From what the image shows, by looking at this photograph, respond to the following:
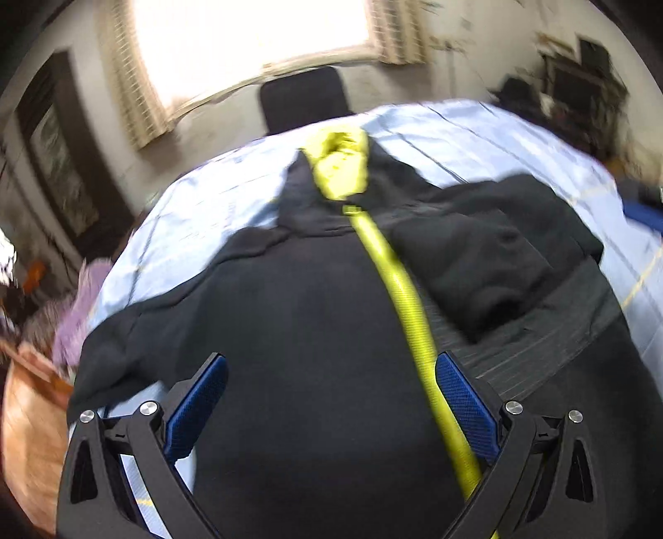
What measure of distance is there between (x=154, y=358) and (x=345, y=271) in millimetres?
175

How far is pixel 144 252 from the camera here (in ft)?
1.059

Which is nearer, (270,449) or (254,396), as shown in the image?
(270,449)

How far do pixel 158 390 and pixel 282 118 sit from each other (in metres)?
1.258

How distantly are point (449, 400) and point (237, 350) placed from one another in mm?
143

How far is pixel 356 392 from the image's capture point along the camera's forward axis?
0.140 meters

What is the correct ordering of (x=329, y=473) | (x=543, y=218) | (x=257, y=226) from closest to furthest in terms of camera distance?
(x=329, y=473) < (x=543, y=218) < (x=257, y=226)

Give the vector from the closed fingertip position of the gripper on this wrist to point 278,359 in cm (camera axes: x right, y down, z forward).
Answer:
(-3.6, 1.8, 3.4)

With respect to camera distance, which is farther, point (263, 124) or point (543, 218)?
point (263, 124)

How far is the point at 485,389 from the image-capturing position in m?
0.076

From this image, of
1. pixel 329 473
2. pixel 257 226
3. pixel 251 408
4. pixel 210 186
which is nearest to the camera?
pixel 329 473

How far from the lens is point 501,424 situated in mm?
59

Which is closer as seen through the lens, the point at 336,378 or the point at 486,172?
the point at 336,378

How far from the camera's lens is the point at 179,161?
1127 mm

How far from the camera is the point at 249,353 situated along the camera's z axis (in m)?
0.170

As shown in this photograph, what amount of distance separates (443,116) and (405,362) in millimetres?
570

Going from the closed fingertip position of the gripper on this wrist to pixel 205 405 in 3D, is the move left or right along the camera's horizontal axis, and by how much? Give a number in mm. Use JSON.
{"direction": "left", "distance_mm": 50}

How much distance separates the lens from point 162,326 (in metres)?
0.195

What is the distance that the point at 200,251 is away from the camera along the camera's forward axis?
0.291 meters

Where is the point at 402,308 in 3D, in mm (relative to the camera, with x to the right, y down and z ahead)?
(45, 17, 160)

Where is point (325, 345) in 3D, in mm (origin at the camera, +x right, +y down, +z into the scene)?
(-4, 41, 164)

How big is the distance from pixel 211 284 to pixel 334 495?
0.190m

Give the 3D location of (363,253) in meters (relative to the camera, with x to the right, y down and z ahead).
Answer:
(0.025, -0.023, 0.202)

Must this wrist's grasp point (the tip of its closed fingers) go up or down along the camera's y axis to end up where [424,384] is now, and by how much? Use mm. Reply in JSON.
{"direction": "down", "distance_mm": 25}

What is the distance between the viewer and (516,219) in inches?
7.06

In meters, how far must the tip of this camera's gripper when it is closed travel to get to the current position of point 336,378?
0.030

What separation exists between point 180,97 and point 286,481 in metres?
1.577
